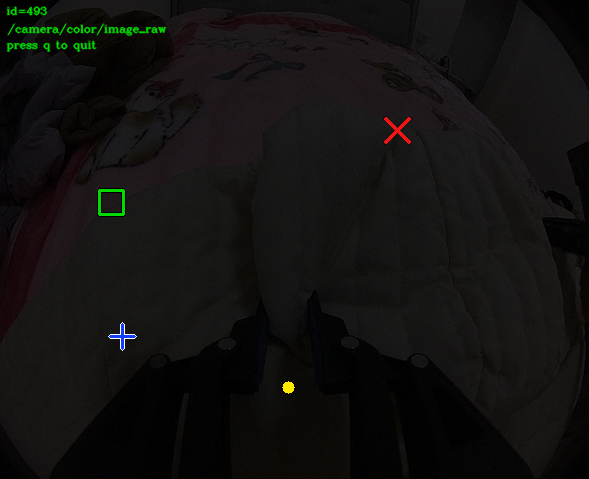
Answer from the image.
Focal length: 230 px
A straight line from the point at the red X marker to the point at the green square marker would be 10.0 in long.
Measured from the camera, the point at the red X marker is 5.5 in away.
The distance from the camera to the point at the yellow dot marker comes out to 3.8 in.
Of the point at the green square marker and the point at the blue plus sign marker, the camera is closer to the point at the blue plus sign marker.
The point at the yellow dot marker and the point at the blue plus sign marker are 3.4 in apart.
